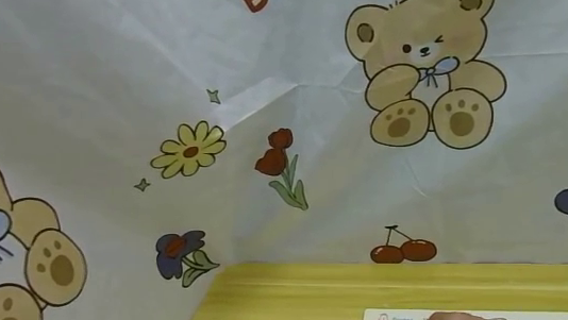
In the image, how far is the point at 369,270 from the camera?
0.743 metres

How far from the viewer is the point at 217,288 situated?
30.48 inches

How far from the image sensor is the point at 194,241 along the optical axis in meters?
0.713

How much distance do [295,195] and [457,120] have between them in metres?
0.247

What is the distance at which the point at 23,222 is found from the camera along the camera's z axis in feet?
1.528

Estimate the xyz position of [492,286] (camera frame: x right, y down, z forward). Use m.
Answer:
(0.286, 0.193, 0.658)

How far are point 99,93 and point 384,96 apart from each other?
310 mm

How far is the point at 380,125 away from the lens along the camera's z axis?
24.28 inches

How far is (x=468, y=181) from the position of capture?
0.630 meters

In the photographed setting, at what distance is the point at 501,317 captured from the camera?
0.606 meters

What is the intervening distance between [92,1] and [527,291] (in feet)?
2.033

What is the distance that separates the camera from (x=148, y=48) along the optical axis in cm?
47.3

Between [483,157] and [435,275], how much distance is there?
0.700 feet

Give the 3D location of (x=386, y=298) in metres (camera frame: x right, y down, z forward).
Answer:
(0.143, 0.215, 0.679)

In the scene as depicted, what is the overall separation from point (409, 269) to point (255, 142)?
306mm

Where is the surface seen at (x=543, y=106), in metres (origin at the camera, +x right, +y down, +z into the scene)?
(0.294, -0.067, 0.549)

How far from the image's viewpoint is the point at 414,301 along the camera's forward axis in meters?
0.658
